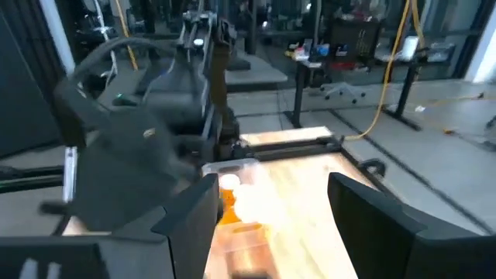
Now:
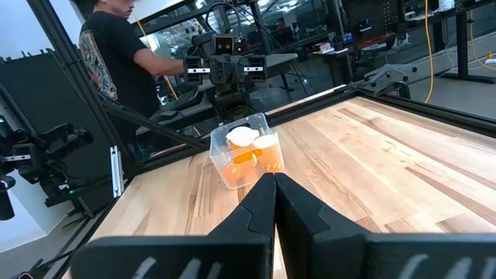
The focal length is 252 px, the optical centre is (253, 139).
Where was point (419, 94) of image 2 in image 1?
[363, 122]
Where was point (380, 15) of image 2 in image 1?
[357, 44]
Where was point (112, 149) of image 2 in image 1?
[69, 150]
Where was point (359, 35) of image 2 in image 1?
[335, 57]
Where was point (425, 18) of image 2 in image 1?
[389, 61]
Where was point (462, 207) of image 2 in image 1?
out of view
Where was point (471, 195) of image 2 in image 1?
out of view
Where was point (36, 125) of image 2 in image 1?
out of view
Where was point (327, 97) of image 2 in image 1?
[310, 144]
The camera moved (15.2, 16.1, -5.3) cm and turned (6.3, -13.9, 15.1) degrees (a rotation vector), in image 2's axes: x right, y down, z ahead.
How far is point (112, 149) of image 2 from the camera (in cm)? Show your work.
Match in image 1: (69, 150)
Lens distortion: small
Without the rotation = (69, 150) rotated by (-6.3, 13.9, -15.1) degrees = (158, 210)
Parallax in y = 210 − 149 = 61 px
Pixels from centre = 210 − 139 = 71 px
Depth = (focal length × move down − pixels from centre × move ahead) / parallax = (252 × 16.1 − 71 × (-5.3)) / 61 = (4057.2 − (-376.3)) / 61 = 4433.5 / 61 = 72.7 cm
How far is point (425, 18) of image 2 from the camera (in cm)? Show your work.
Match in image 1: (389, 61)
Lens distortion: small
Without the rotation = (389, 61) rotated by (-6.3, 13.9, -15.1) degrees = (446, 35)
Parallax in x = 446 − 425 = 21 px
Pixels from centre = 446 − 253 = 193 px
Depth = (focal length × move right − pixels from centre × move ahead) / parallax = (252 × 15.2 − 193 × (-5.3)) / 21 = (3830.4 − (-1022.9)) / 21 = 4853.3 / 21 = 231.1 cm
